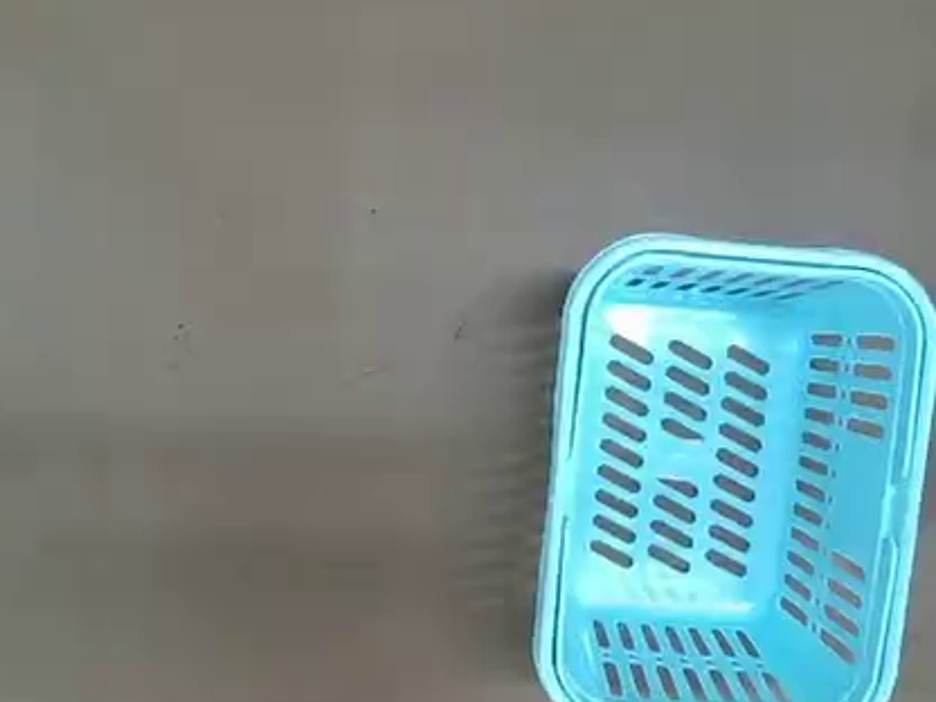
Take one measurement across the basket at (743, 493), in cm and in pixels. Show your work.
Physical span ≈ 19.8 cm
Edge pixels: (550, 478), (920, 512)
Span in pixels = √((920 − 550)² + (512 − 478)²) = 372 px
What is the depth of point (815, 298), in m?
0.515
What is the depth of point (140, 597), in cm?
61.9
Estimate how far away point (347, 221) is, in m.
0.597
